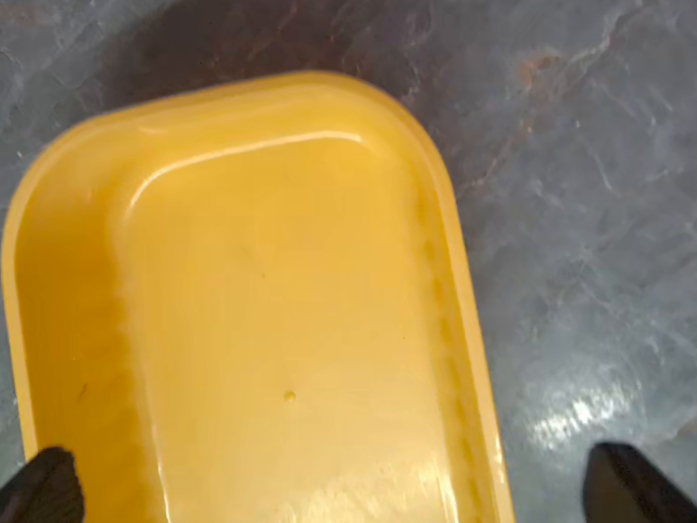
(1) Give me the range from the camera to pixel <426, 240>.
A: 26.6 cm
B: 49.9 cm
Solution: A
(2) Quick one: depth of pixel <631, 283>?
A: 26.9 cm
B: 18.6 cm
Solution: A
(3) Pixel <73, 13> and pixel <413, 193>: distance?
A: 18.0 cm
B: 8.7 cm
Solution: A
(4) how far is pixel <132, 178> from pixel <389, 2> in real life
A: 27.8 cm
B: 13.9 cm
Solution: B
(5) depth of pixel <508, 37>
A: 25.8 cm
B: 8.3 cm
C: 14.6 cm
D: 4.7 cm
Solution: A
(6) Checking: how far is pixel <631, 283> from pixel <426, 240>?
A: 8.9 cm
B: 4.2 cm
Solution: A
